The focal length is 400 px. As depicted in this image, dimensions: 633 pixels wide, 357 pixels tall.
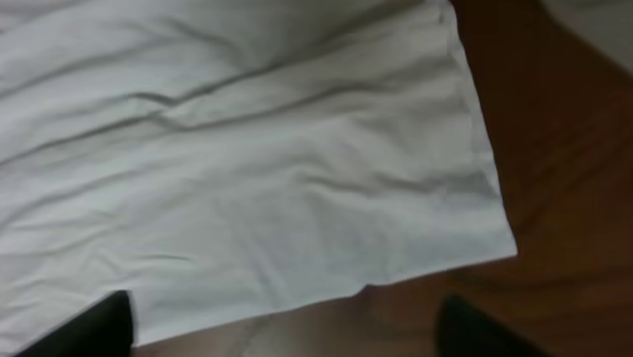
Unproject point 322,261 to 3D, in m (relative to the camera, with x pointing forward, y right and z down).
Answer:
(0.273, 0.004, 0.056)

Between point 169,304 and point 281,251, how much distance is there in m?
0.09

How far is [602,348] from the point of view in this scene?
28.4 centimetres

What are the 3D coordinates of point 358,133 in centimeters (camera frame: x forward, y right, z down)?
(27.5, 2.8, -3.0)

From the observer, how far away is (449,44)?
0.28 metres

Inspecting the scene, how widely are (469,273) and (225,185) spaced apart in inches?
6.90

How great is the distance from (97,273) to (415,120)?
24.2 centimetres

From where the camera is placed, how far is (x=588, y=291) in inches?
11.18

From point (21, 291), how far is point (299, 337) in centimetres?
19.7

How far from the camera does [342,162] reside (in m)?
0.27

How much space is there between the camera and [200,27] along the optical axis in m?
0.27

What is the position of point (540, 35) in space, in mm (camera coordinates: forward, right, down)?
(285, 151, -97)

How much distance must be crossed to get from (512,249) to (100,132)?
0.29 meters

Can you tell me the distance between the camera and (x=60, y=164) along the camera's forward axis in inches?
10.50

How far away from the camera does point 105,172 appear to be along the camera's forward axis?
0.27 metres

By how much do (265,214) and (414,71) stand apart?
0.456 feet

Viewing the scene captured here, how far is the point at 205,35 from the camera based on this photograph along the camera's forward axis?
0.27 meters

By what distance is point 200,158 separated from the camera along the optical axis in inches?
10.63
